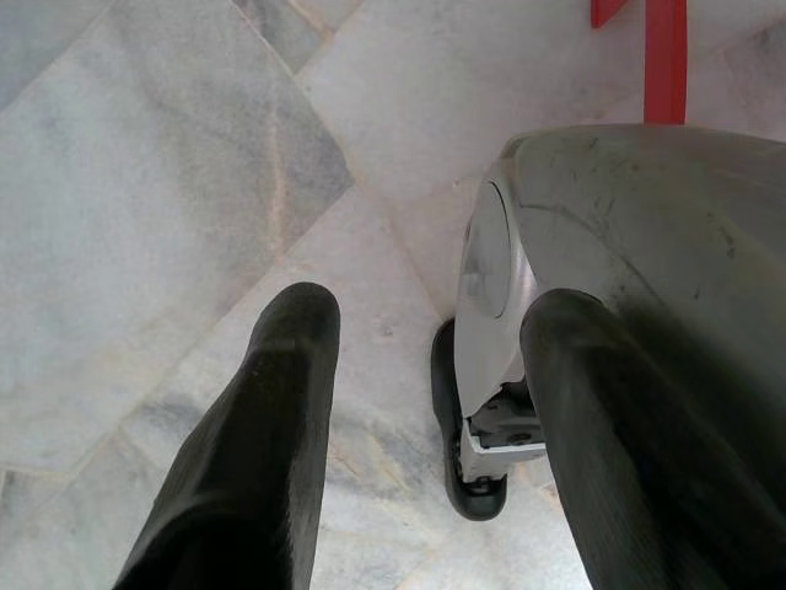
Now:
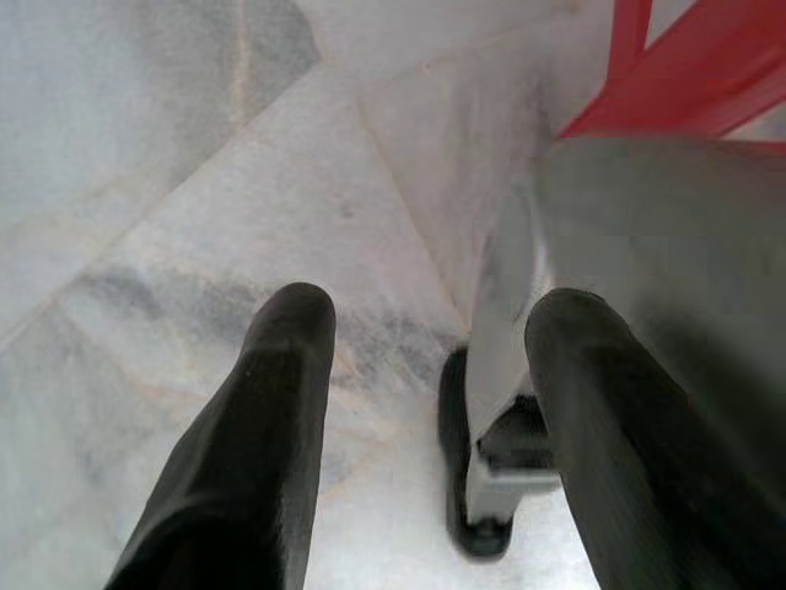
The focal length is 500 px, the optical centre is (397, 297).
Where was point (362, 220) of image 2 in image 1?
[403, 338]
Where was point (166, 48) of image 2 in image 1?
[205, 183]
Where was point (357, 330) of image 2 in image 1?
[403, 444]
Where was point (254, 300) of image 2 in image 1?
hidden
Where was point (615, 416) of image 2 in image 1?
on the gripper
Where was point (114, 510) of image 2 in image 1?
out of view
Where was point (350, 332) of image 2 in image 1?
[396, 447]
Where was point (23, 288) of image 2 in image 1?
[89, 418]
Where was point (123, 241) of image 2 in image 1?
[177, 369]
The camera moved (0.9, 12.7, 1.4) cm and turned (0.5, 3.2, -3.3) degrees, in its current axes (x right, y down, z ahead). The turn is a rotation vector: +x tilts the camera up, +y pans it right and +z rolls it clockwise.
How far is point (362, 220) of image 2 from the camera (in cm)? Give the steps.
Same point in image 1: (403, 338)
Lens distortion: small
With the camera's turn undone = (403, 338) rotated by (-0.5, -3.2, 3.3) degrees = (373, 342)
Disparity in y = 342 - 220 = 122 px
Pixels from centre = 342 - 297 = 45 px
Depth = (focal length × move down - pixels from centre × move ahead) / disparity = (500 × 12.7 - 45 × 1.4) / 122 = (6350 - 63) / 122 = 6287 / 122 = 51.5 cm
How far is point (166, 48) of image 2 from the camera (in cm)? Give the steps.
Same point in image 1: (205, 183)
Lens distortion: small
With the camera's turn undone = (205, 183) rotated by (-0.5, -3.2, 3.3) degrees = (180, 173)
Disparity in y = 173 - 48 = 125 px
Pixels from centre = 173 - 297 = -124 px
Depth = (focal length × move down - pixels from centre × move ahead) / disparity = (500 × 12.7 - (-124) × 1.4) / 125 = (6350 - (-173.6)) / 125 = 6523.6 / 125 = 52.2 cm
